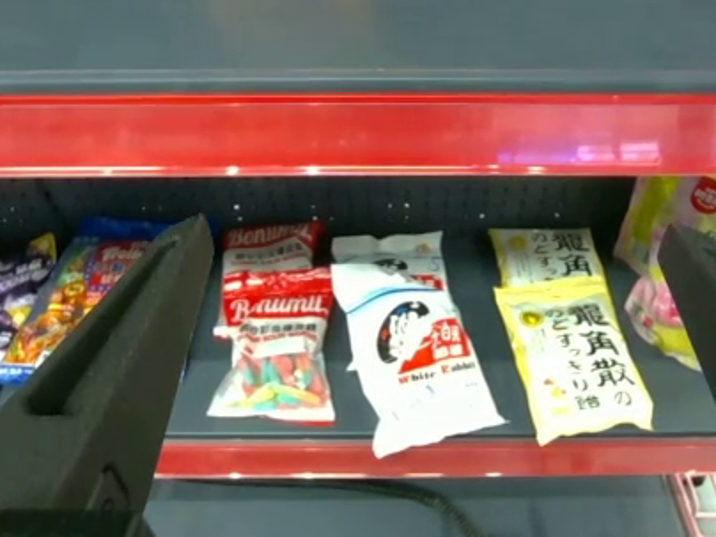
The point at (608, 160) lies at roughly 10.8 inches from the camera.
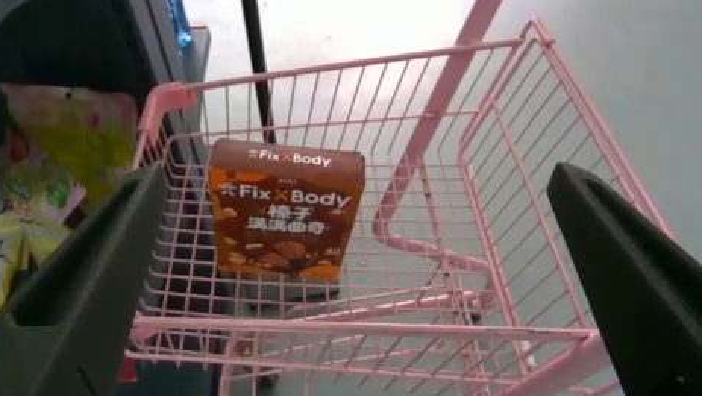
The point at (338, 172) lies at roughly 17.2 inches from the camera.
